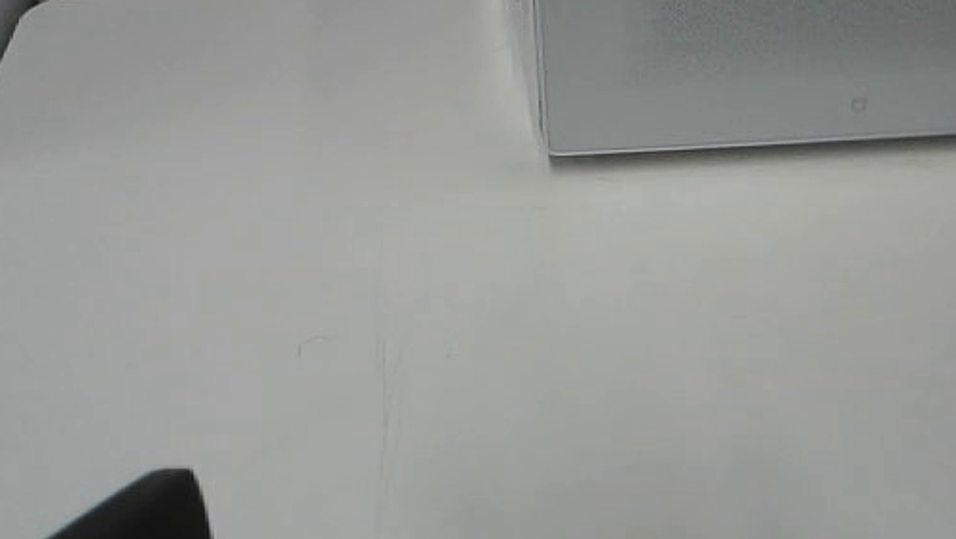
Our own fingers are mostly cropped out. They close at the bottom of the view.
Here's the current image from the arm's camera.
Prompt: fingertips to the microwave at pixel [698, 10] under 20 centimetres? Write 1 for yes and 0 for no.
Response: 0

